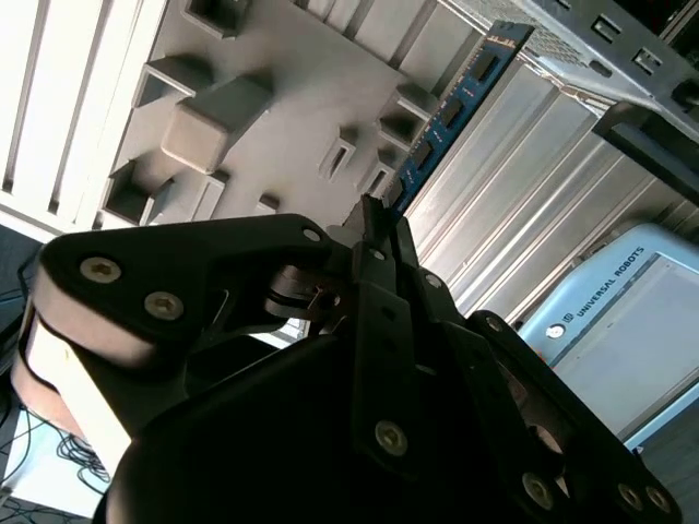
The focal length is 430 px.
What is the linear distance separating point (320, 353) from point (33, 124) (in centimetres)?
39.2

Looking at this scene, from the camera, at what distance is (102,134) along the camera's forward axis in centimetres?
35.5

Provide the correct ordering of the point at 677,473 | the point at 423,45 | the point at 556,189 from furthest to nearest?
the point at 677,473 → the point at 556,189 → the point at 423,45

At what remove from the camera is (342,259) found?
4.75 inches

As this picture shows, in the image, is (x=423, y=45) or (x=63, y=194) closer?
(x=423, y=45)

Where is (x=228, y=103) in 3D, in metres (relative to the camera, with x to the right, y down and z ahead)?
(-0.071, -0.093, 0.258)

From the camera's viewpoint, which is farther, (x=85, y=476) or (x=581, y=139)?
(x=85, y=476)

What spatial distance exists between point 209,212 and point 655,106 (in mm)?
317

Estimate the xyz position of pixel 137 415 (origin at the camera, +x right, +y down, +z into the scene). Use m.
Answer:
(-0.033, 0.024, 0.066)

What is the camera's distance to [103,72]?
13.00 inches

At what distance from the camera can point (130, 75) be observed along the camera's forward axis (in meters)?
0.33

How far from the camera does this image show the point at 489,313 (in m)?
0.13

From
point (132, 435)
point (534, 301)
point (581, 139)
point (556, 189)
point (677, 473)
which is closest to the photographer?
point (132, 435)

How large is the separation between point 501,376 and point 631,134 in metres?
0.18

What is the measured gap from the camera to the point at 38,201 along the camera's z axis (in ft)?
1.27

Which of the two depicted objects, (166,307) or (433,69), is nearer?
(166,307)

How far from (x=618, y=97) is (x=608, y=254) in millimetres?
185

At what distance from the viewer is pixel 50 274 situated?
69 mm

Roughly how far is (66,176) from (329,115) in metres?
0.24

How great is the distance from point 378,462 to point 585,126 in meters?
0.37

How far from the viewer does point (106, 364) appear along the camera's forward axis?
2.80 inches

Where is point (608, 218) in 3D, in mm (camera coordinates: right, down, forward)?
(237, -36, 389)

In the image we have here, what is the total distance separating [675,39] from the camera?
29.8 cm
